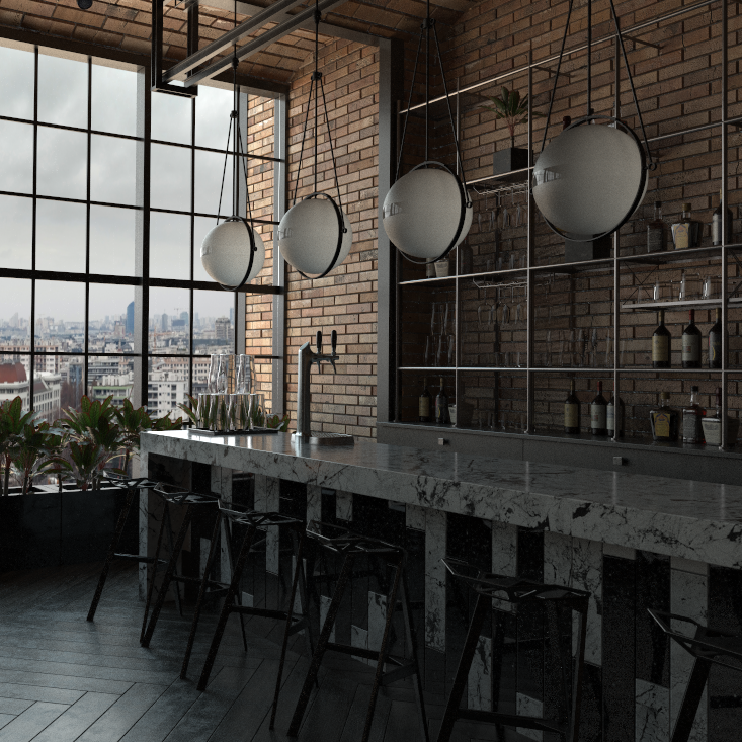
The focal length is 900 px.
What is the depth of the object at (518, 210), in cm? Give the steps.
Edge pixels: (518, 189), (518, 227)
Actual size ≈ 23.1 cm
Apparent size = 227 − 189 = 38 px
Depth = focal length × actual size ÷ apparent size = 900 × 23.1 ÷ 38 = 547.1 cm
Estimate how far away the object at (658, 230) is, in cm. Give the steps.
Edge pixels: (657, 200), (657, 252)
Actual size ≈ 26.4 cm
Apparent size = 252 − 200 = 52 px
Depth = focal length × actual size ÷ apparent size = 900 × 26.4 ÷ 52 = 456.9 cm
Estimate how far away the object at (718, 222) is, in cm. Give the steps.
Edge pixels: (719, 203), (717, 245)
Actual size ≈ 20.1 cm
Apparent size = √((719 − 717)² + (245 − 203)²) = 42 px
Depth = focal length × actual size ÷ apparent size = 900 × 20.1 ÷ 42 = 430.7 cm
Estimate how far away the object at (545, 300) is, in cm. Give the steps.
Edge pixels: (548, 277), (548, 322)
Actual size ≈ 26.0 cm
Apparent size = 322 − 277 = 45 px
Depth = focal length × actual size ÷ apparent size = 900 × 26.0 ÷ 45 = 520.0 cm
